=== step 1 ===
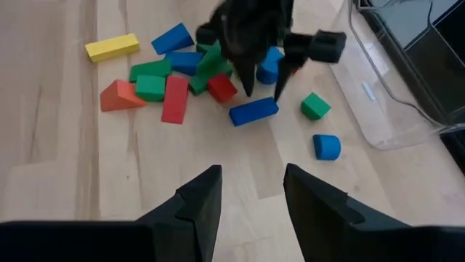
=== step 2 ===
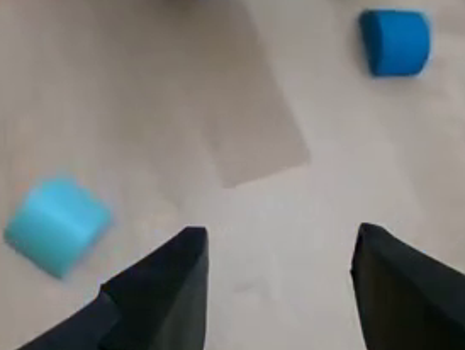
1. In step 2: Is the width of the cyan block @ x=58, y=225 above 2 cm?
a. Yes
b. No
a.
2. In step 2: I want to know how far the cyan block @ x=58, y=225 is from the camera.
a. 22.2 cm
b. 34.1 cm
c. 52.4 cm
a.
